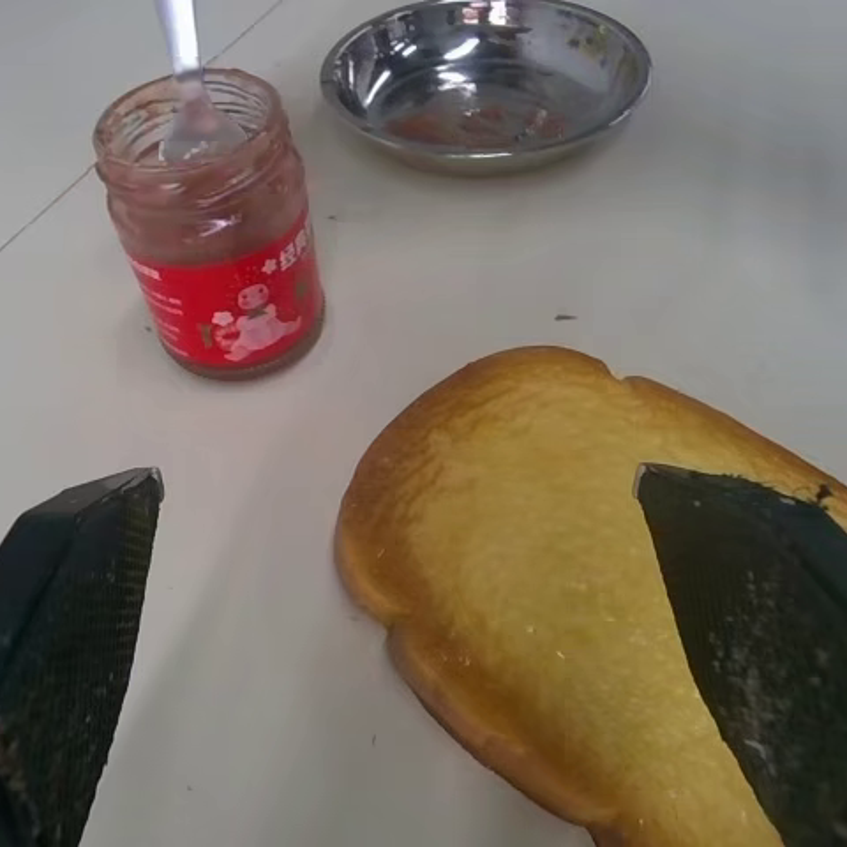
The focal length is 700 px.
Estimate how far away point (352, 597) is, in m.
0.185
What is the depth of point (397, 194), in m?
0.287
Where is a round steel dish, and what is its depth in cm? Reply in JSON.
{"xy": [484, 80], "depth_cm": 33.0}
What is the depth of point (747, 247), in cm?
24.8
